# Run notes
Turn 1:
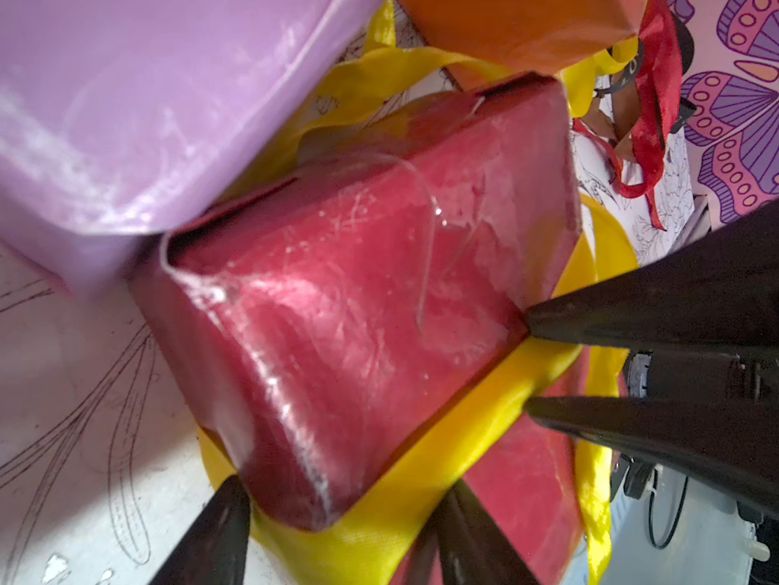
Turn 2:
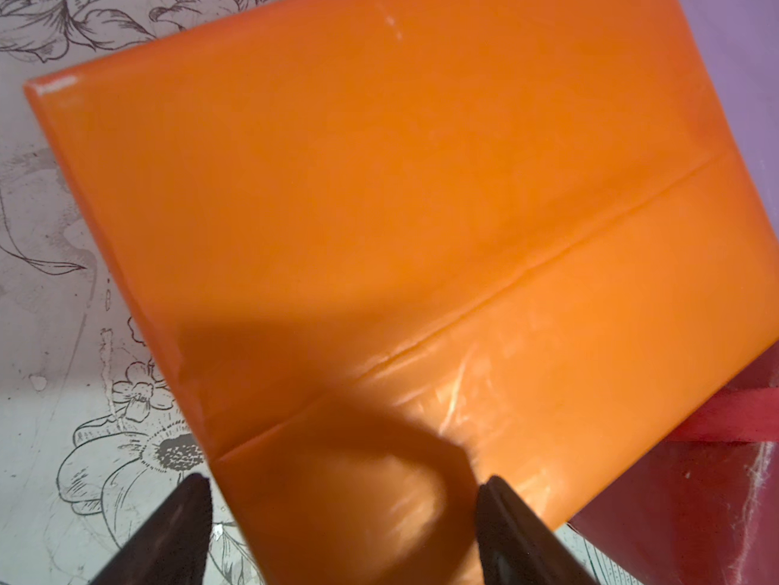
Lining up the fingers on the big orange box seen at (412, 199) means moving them 0.016 metres right and 0.060 metres up.
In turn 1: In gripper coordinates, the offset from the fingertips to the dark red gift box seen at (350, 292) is 0.001 metres right, 0.050 metres up and 0.004 metres forward.
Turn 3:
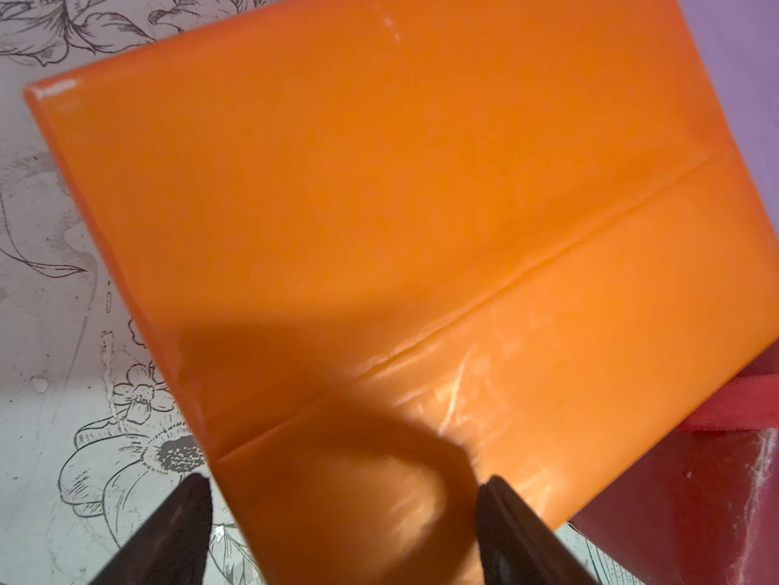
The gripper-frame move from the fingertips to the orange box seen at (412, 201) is 0.016 metres right, 0.059 metres up and 0.029 metres forward.
